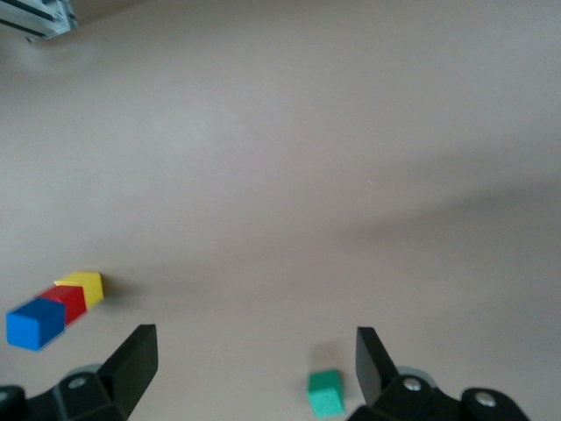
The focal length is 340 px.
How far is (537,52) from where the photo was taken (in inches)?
17.17

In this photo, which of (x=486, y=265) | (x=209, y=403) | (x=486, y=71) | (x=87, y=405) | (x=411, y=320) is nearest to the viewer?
(x=87, y=405)

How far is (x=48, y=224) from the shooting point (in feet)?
1.93

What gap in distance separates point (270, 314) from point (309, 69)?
0.39m

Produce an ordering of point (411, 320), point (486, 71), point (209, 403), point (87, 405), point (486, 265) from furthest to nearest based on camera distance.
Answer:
point (209, 403)
point (411, 320)
point (486, 265)
point (486, 71)
point (87, 405)

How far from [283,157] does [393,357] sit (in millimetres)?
377

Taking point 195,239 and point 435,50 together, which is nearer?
point 435,50

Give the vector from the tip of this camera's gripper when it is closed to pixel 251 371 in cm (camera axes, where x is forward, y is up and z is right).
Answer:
(44.3, -22.7, -4.6)

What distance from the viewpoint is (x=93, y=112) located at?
1.745 ft

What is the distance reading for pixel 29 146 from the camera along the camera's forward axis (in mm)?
559

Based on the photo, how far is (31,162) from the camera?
565 mm

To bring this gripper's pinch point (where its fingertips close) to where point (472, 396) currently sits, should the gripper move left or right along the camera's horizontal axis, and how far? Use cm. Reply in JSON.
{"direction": "right", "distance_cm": 6.6}

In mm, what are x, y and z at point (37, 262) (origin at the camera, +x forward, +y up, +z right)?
(608, -92, -445)

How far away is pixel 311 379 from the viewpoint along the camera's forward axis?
1.900 ft

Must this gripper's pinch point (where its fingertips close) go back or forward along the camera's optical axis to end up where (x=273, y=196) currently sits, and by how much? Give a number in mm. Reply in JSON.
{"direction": "forward", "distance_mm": 362}

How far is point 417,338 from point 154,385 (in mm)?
488

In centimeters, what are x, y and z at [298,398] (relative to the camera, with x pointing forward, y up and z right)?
(60.8, -33.7, 2.8)

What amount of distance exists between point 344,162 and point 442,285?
0.804ft

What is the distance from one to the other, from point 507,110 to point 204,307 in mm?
551

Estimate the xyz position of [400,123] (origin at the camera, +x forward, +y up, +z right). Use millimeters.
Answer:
(477, 125, 166)

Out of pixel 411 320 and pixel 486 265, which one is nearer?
pixel 486 265

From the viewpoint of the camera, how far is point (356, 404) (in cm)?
59.6

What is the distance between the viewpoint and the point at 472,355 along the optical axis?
21.48 inches

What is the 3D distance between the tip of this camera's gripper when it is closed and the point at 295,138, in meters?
0.38

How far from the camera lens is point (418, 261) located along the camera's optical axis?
521mm

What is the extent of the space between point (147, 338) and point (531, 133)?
53.3cm
